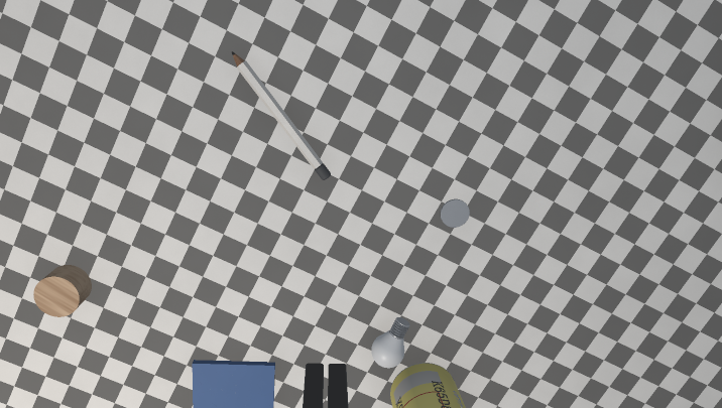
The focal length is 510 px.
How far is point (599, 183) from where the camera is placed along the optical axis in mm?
384

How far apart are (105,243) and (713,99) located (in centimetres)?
44.9

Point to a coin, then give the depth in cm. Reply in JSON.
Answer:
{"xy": [455, 213], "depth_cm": 37.9}

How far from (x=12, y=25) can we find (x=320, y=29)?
0.654ft

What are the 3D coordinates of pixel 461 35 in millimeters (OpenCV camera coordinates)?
(67, -114, 345)

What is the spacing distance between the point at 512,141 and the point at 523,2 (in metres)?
0.094

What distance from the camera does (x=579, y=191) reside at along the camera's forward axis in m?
0.385

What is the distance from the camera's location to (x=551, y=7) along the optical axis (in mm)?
345

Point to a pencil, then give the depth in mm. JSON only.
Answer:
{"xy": [281, 117], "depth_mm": 342}

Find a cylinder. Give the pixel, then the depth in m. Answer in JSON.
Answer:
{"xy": [63, 290], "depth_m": 0.350}

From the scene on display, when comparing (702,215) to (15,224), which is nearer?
(15,224)

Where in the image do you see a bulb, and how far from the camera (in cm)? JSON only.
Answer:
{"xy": [390, 345], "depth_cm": 38.4}

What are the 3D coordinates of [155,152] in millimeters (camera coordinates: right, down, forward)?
(-144, -36, 349)

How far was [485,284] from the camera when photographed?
0.400 metres

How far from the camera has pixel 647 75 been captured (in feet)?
1.194

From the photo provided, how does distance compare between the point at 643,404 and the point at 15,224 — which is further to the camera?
the point at 643,404

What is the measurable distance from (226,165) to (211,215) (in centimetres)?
3.9

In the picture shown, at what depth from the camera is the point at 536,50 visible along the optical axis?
1.156 feet

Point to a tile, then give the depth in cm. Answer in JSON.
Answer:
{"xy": [233, 397], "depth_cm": 40.4}

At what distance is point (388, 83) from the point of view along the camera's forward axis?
34.9cm

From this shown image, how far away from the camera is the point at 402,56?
13.60 inches
